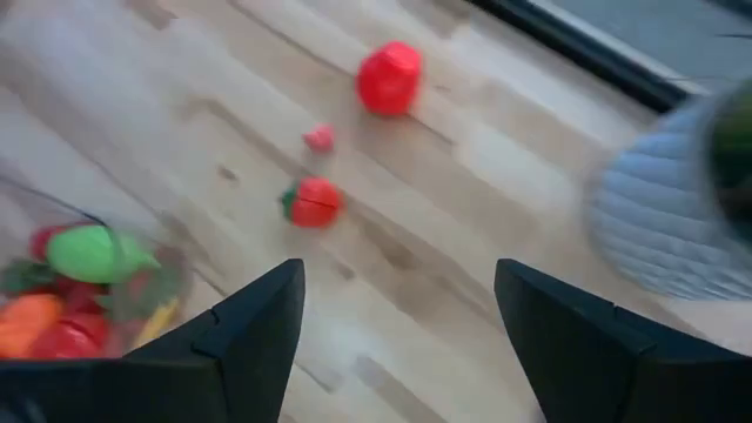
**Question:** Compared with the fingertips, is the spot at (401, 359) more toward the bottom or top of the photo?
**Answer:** bottom

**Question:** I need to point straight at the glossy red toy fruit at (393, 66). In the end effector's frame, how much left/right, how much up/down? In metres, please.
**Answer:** 0.004 to the right, 0.055 up

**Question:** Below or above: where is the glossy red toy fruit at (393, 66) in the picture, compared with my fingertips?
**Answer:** above

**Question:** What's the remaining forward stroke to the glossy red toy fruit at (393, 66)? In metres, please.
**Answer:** 0.231

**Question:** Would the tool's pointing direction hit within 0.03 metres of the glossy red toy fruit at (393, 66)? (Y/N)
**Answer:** N

